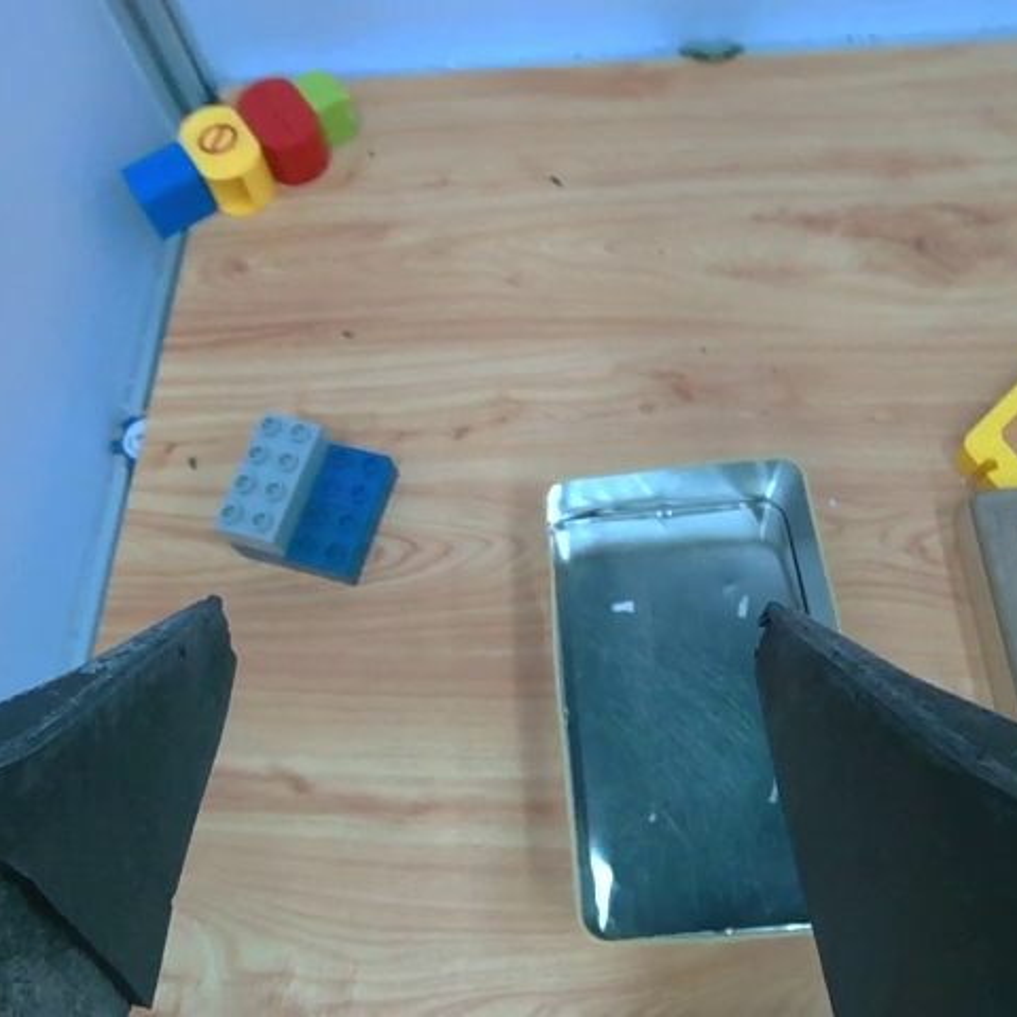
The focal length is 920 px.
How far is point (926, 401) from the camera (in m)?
0.46
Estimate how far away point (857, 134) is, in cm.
53.0
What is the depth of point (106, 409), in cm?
52.1
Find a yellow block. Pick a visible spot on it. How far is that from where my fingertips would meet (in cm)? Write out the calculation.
Where the fingertips would meet: pixel (493, 625), depth ~ 14.9 cm
Yellow block: pixel (219, 143), depth ~ 53.4 cm
Ahead = object depth - fingertip depth = 53.4 - 14.9 = 38.5 cm
Right of the fingertips ~ -16.4 cm
Down from the fingertips ~ -23.7 cm
Straight-line distance = sqrt(ahead**2 + right**2 + down**2) = sqrt(38.5**2 + (-16.4)**2 + (-23.7)**2) = 48.1 cm
